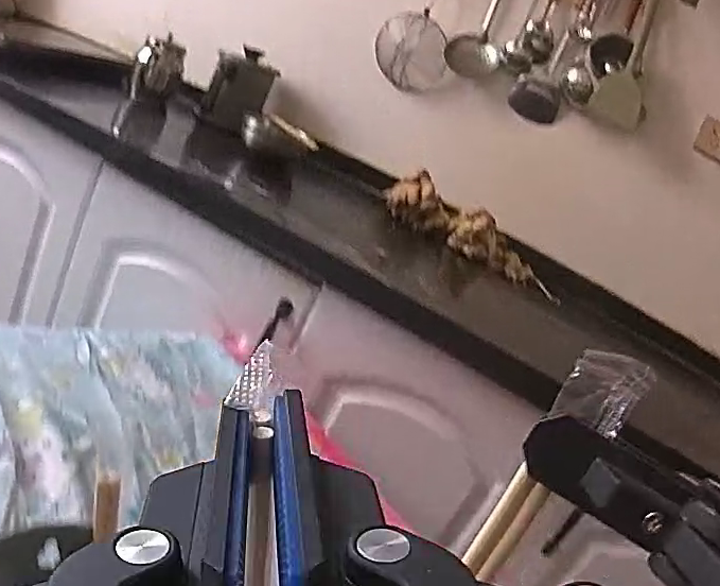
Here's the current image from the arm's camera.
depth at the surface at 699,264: 1159mm
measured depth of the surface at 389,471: 826mm
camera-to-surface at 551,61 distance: 1184mm
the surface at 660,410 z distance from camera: 792mm
